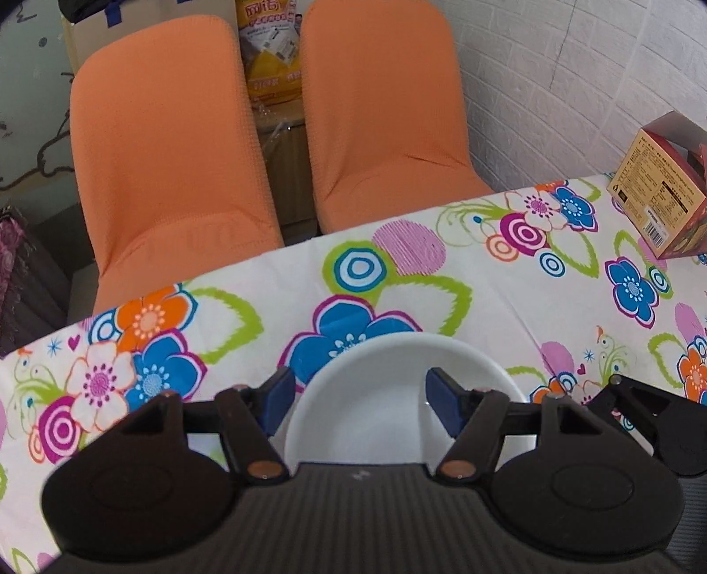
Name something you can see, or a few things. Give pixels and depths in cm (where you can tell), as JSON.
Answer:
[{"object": "flowered tablecloth", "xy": [486, 300], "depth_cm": 22.9}, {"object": "white bowl", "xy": [380, 398], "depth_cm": 17.2}, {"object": "red carton", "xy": [663, 199]}, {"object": "yellow bag", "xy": [270, 53], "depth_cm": 67.8}]

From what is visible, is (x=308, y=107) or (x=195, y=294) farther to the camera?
(x=308, y=107)

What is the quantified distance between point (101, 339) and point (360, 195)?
1.780 feet

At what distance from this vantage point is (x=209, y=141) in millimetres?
468

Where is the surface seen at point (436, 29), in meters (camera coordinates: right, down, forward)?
(0.153, -0.568, 0.525)

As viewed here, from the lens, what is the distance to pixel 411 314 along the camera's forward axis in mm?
219

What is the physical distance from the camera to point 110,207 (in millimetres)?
463

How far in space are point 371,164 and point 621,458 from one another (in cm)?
69.3

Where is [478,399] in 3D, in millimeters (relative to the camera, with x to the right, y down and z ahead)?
(37, 35, 100)

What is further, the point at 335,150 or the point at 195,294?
the point at 335,150

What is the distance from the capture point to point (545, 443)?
6.2 centimetres

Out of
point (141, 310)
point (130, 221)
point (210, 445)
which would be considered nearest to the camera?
point (210, 445)

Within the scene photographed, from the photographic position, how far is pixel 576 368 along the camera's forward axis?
20.2cm

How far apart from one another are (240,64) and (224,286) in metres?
0.434

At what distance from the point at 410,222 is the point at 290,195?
2.355ft

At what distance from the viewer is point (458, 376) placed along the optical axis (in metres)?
0.157

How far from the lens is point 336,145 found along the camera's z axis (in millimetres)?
597

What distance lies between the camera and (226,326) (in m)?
0.202
